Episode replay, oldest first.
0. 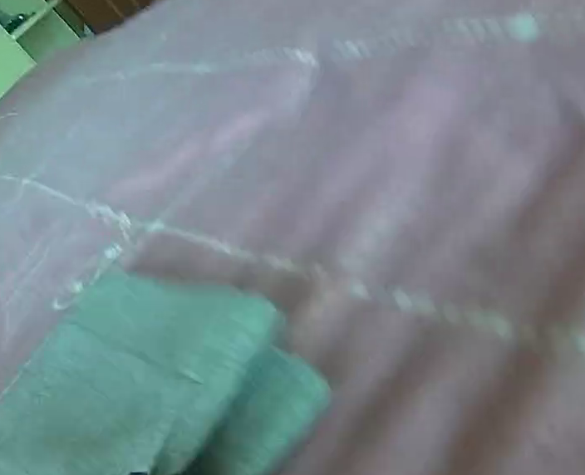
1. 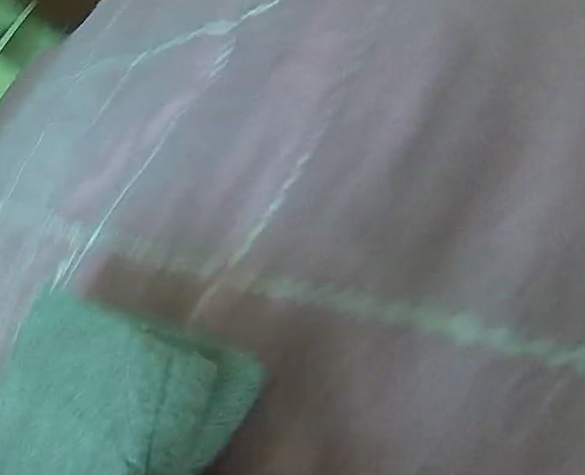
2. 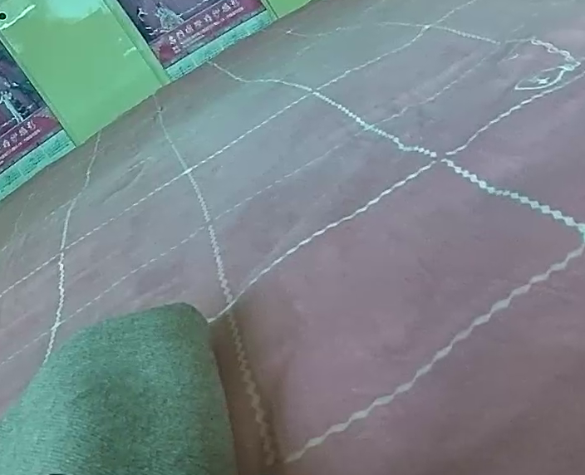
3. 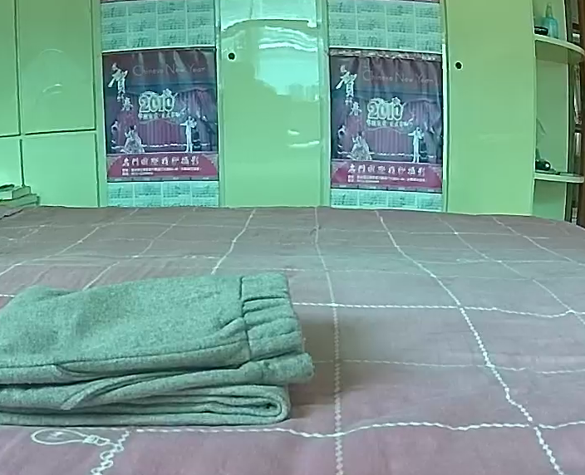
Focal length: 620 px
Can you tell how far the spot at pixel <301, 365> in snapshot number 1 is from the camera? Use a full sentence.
The camera sees the spot at pixel <301, 365> in snapshot number 1 at a depth of 0.141 m.

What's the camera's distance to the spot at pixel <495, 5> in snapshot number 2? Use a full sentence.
The camera's distance to the spot at pixel <495, 5> in snapshot number 2 comes out to 0.587 m.

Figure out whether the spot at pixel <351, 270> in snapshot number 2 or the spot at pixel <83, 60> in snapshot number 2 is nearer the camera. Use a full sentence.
From the camera's viewpoint, the closer of the spot at pixel <83, 60> in snapshot number 2 and the spot at pixel <351, 270> in snapshot number 2 is the spot at pixel <351, 270> in snapshot number 2.

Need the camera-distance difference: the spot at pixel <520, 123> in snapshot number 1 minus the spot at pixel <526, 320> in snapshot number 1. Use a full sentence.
The difference in camera distance, the spot at pixel <520, 123> in snapshot number 1 minus the spot at pixel <526, 320> in snapshot number 1, is 0.025 m.

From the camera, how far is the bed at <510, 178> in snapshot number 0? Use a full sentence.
The camera sees the bed at <510, 178> in snapshot number 0 at a depth of 0.194 m.

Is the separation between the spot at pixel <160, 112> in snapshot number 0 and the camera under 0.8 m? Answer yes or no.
Yes.

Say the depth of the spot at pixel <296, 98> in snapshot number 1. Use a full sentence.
The estimated depth of the spot at pixel <296, 98> in snapshot number 1 from the camera is 0.216 m.

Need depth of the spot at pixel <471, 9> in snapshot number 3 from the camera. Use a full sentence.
The camera sees the spot at pixel <471, 9> in snapshot number 3 at a depth of 1.958 m.

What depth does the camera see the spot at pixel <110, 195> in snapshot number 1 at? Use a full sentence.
Measured from the camera, the spot at pixel <110, 195> in snapshot number 1 is 0.302 m away.

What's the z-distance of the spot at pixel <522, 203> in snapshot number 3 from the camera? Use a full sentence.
As far as I can tell, the spot at pixel <522, 203> in snapshot number 3 is 2.072 m from the camera.

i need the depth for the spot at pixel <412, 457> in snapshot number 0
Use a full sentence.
The spot at pixel <412, 457> in snapshot number 0 is at a depth of 0.144 m.

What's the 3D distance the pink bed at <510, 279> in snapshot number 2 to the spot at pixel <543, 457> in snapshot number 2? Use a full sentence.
The spot at pixel <543, 457> in snapshot number 2 lies at a distance from the pink bed at <510, 279> in snapshot number 2 of about 0.088 m.

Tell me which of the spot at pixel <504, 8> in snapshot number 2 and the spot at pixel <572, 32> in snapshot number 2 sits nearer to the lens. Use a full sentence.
Checking the spot at pixel <504, 8> in snapshot number 2 against the spot at pixel <572, 32> in snapshot number 2, the one with less depth is the spot at pixel <572, 32> in snapshot number 2.

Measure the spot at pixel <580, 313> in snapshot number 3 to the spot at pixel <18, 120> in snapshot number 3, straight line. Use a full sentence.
The distance from the spot at pixel <580, 313> in snapshot number 3 to the spot at pixel <18, 120> in snapshot number 3 is 1.869 m.

